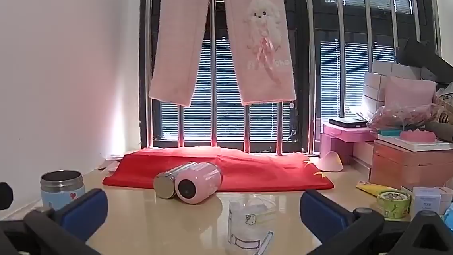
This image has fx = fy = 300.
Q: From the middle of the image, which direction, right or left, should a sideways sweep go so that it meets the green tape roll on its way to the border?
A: right
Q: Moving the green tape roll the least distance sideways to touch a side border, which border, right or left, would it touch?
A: right
